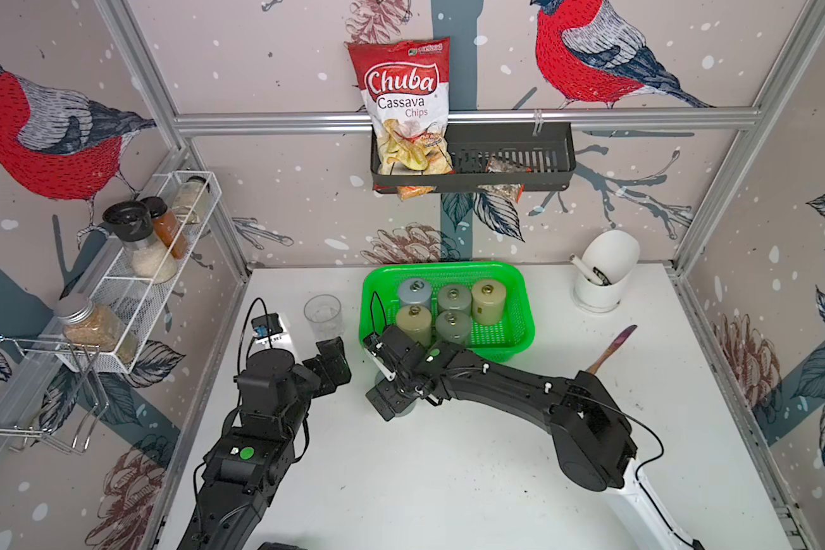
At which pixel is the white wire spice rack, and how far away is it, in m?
(106, 328), 0.623 m
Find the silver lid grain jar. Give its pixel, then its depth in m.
(97, 328), 0.611 m
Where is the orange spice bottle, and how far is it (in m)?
(165, 225), 0.763 m
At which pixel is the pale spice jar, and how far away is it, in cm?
(188, 194), 87.5 cm
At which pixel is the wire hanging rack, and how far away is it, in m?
(80, 346), 0.608 m
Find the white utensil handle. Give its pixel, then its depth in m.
(590, 275), 1.061 m
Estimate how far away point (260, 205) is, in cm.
112.1
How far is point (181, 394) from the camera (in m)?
0.985
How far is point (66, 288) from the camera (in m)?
0.710
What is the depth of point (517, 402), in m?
0.589
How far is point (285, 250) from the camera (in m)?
1.232
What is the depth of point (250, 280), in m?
1.220
